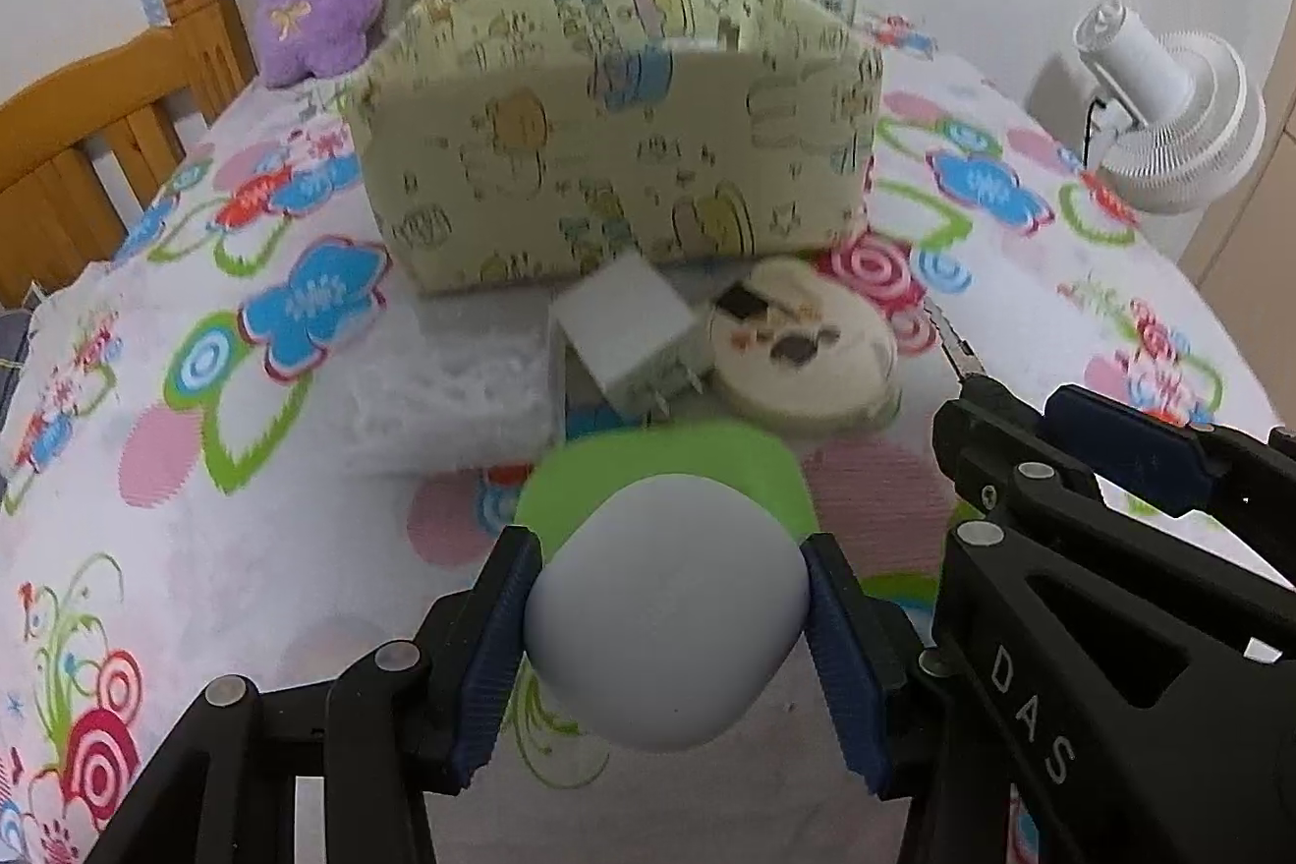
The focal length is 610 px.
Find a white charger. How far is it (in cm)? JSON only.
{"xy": [626, 321], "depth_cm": 20.5}
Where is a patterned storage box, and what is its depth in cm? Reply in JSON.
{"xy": [538, 126], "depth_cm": 19.2}
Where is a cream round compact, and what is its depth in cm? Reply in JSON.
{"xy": [806, 357], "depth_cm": 22.1}
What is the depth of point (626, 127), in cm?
20.0
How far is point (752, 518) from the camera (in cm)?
11.2
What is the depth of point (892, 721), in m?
0.064
